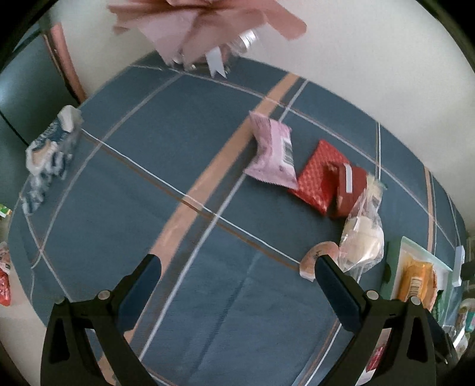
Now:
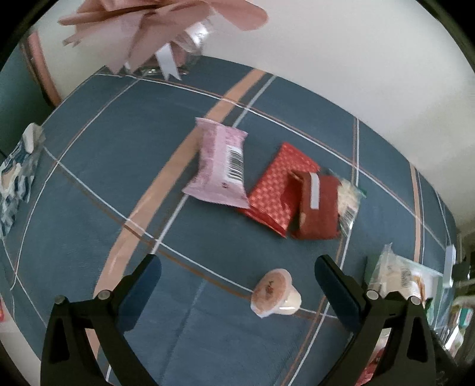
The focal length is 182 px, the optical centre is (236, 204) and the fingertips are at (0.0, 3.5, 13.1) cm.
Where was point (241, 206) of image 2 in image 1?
[292, 188]
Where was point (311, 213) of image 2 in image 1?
[346, 196]
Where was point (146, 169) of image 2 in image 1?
[202, 152]
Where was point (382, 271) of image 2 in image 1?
[402, 256]
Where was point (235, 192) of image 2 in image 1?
[288, 175]
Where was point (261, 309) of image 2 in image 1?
[312, 273]
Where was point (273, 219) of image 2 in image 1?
[316, 201]
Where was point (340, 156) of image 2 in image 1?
[365, 154]
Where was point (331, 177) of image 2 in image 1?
[361, 169]
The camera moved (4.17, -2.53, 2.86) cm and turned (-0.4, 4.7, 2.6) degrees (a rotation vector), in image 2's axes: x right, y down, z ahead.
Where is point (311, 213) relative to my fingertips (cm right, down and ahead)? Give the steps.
Same point in image 1: (346, 196)
Lens distortion: too large to triangulate
Depth by eye ≈ 17.3 cm
Right of the camera ≈ 7.6 cm
Down from the camera ≈ 1.0 cm
Offset = (right, down, depth) − fingertips = (7.6, 1.0, 17.3) − (0.0, 3.5, 13.1) = (7.6, -2.5, 4.2) cm
Is that point where the fingertips would close? no
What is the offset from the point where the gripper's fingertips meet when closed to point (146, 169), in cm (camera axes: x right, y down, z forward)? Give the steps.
Same point in image 1: (202, 152)
Lens distortion: too large to triangulate
Depth by eye ≈ 19.6 cm
Right of the camera ≈ -10.8 cm
Down from the camera ≈ -4.1 cm
Offset = (right, down, depth) − fingertips = (-10.8, -4.1, 19.6) − (0.0, 3.5, 13.1) = (-10.8, -7.6, 6.5) cm
Is that point where the fingertips would close? no
